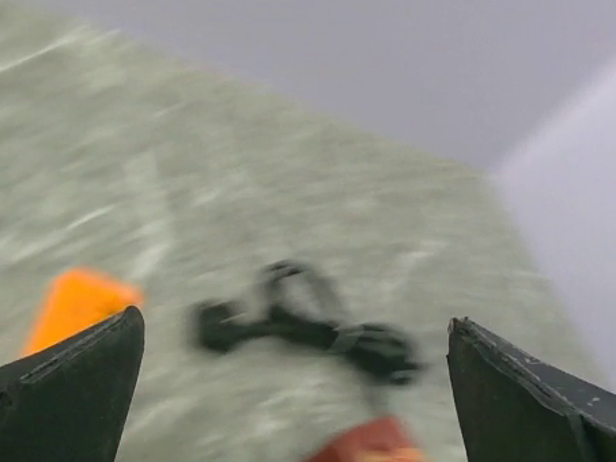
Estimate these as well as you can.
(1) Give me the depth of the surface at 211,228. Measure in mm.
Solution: 469 millimetres
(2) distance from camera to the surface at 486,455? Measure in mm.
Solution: 111 millimetres
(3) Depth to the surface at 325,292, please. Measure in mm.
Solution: 504 millimetres
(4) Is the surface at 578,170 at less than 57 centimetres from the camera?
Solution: no
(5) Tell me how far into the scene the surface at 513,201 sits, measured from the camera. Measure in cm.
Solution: 92 centimetres
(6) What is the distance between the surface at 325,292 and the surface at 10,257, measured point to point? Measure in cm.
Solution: 27 centimetres
